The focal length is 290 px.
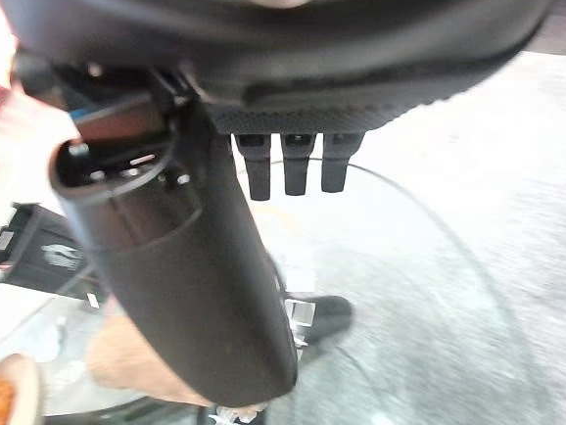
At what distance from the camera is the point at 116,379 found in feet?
0.974

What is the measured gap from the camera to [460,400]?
50.2 cm

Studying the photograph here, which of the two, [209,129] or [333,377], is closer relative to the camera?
[209,129]

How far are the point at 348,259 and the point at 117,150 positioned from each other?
667 millimetres

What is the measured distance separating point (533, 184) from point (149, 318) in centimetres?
73.0

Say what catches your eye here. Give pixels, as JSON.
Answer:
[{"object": "glass table", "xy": [429, 312]}, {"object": "brown cloth", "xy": [129, 363]}]

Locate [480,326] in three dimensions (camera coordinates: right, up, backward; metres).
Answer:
(0.342, -0.199, -0.536)

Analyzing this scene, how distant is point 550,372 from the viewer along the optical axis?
0.470 m

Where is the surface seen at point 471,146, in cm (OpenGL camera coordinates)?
(41.3, 14.7, -68.0)

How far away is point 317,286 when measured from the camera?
700 millimetres

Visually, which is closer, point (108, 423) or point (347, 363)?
point (108, 423)

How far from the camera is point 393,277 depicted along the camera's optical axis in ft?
2.062

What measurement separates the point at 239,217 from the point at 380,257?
24.72 inches

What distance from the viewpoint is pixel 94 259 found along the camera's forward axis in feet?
0.209

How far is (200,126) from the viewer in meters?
0.065

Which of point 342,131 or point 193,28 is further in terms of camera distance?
point 342,131

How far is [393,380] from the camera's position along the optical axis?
1.813 feet

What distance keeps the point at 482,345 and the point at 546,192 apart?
30.7 cm
